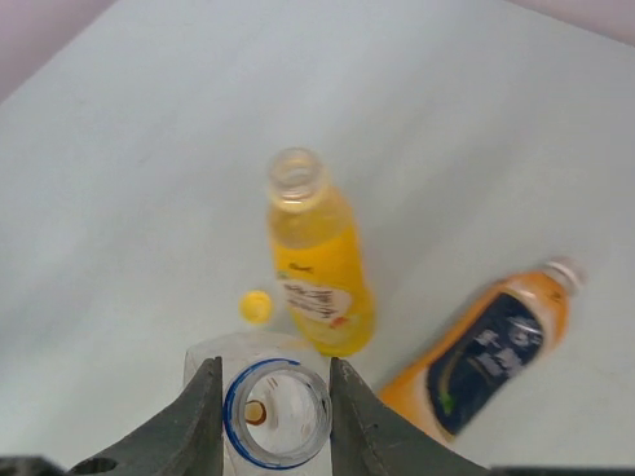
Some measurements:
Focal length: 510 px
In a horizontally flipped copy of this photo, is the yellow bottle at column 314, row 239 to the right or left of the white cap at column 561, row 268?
right
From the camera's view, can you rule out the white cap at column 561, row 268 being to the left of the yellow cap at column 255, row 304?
yes
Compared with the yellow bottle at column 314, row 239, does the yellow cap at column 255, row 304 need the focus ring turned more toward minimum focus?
no
